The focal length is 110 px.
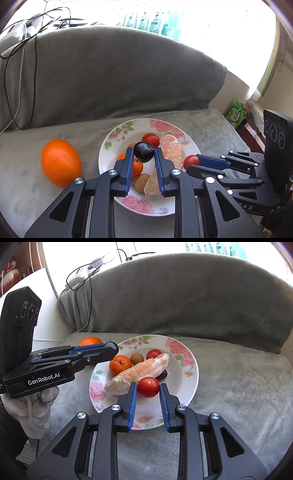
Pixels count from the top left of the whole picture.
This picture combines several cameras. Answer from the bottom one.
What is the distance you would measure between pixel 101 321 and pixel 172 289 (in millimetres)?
258

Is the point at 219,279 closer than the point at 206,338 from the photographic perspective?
Yes

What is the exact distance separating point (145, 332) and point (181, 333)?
10.4cm

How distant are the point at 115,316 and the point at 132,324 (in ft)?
0.192

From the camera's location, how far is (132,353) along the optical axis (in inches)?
8.90

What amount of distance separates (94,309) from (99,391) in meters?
0.275

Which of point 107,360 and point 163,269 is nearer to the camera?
point 107,360

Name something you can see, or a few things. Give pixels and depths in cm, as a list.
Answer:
- plate (190, 388): 13.6 cm
- tomato (148, 387): 11.5 cm

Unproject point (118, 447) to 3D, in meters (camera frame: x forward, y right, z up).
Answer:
(0.117, -0.041, -0.126)

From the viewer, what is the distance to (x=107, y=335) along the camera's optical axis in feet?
1.084

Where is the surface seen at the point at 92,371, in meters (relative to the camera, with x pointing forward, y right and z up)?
(0.237, -0.127, -0.031)

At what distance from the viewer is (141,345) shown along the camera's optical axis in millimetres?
228

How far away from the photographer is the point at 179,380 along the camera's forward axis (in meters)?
0.162

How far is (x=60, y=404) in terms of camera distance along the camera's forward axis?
0.184 meters

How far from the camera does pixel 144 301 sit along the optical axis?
245 millimetres

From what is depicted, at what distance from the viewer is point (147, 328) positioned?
30.4 cm

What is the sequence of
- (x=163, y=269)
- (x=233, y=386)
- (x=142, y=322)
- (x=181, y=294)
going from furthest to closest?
(x=142, y=322) → (x=181, y=294) → (x=163, y=269) → (x=233, y=386)

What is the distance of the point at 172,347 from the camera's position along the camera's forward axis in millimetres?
200
